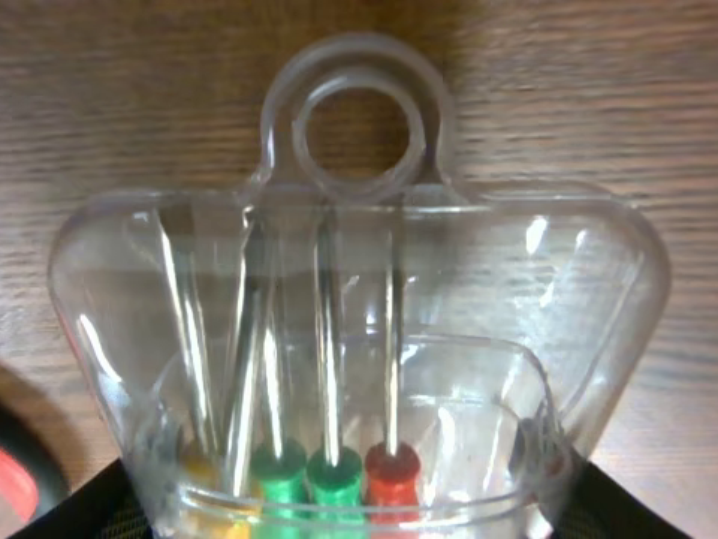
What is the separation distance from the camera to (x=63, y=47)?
84 millimetres

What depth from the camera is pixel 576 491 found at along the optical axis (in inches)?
2.69

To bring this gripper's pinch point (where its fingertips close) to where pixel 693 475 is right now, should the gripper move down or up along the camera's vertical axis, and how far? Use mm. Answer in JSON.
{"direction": "down", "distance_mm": 30}

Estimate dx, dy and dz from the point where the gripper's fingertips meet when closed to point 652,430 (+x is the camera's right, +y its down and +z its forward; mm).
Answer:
(88, 12, 48)

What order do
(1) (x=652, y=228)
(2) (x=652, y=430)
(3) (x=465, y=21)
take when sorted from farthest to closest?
(2) (x=652, y=430) → (1) (x=652, y=228) → (3) (x=465, y=21)

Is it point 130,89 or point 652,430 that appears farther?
point 652,430

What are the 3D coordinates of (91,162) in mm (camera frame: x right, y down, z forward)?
(-54, -22, 96)

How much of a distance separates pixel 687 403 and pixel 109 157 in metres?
0.159

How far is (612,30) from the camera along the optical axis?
0.085 m

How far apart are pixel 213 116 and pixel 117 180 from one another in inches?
1.01

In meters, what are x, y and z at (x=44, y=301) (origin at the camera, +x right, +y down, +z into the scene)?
(-0.077, 0.008, 0.115)

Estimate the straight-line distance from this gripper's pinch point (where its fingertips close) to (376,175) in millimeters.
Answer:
54

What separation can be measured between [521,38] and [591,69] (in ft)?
0.048

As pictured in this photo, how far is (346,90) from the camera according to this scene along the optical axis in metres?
0.089

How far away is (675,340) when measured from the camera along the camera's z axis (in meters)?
0.124

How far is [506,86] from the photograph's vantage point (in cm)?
9.0

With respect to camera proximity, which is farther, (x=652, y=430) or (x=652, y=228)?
(x=652, y=430)

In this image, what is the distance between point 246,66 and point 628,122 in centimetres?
7.3

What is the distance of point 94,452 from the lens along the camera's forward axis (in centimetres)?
14.8

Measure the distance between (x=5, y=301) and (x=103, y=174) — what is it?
0.155ft

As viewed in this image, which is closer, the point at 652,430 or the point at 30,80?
the point at 30,80

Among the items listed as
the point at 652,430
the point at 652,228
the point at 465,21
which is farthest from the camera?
the point at 652,430

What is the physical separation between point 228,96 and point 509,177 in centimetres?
5.8

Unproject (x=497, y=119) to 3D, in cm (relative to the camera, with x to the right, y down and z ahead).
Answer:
(2.6, -2.9, 9.3)

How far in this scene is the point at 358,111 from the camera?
0.299ft

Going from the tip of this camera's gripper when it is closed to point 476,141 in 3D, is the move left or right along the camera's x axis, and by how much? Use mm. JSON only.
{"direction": "right", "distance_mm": 26}

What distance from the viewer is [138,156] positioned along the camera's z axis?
96 mm
